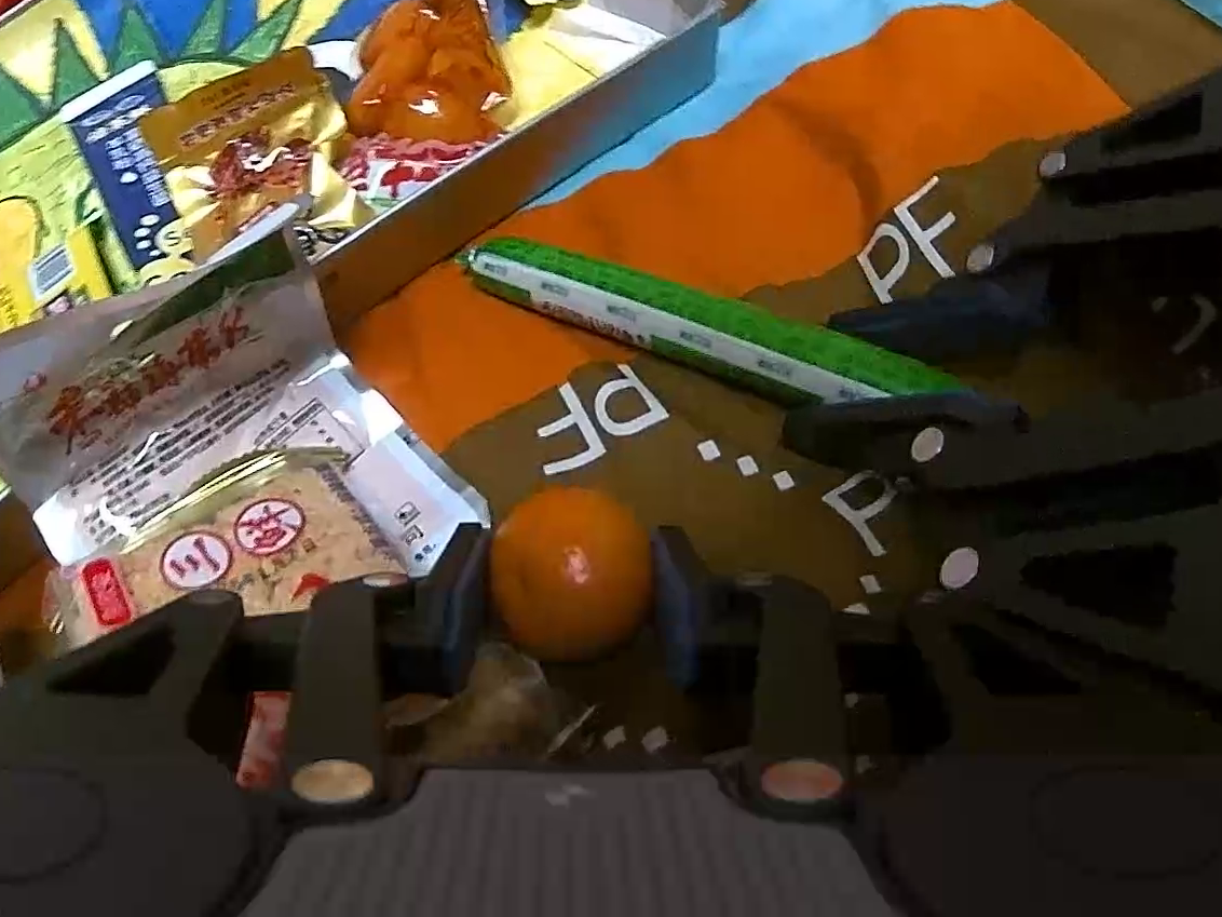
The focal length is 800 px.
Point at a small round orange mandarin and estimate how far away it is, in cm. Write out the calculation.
Location: (571, 570)
Opposite edges: (565, 486), (578, 660)
Span in pixels = √((578 − 565)² + (660 − 486)²) = 174 px
True span ≈ 3.2 cm
Depth = focal length × true span / span in pixels = 800 × 3.2 / 174 = 14.7 cm
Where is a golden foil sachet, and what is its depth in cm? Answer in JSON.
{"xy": [250, 147], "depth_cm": 24.0}
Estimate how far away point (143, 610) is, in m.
0.139
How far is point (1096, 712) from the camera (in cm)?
6.0
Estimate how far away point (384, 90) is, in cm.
24.0
